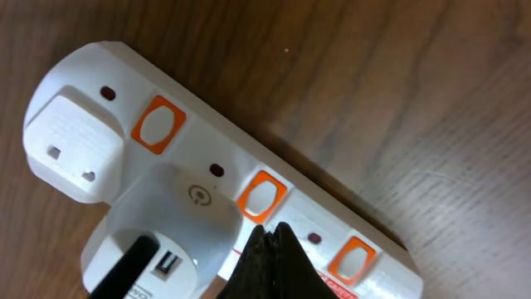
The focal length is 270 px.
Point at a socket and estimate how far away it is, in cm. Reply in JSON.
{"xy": [207, 166], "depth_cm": 11.7}
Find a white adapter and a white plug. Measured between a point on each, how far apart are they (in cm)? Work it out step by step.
White adapter: pixel (158, 232), depth ≈ 8.9 cm
White plug: pixel (70, 145), depth ≈ 11.6 cm
Difference in the image plane ≈ 5.7 cm
Depth difference = 11.6 - 8.9 = 2.7 cm
Total distance = sqrt(difference in the image plane^2 + depth difference^2) = sqrt(5.7^2 + 2.7^2) = 6.3 cm
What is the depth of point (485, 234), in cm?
13.5
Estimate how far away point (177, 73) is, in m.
0.126
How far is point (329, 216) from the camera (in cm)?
12.3
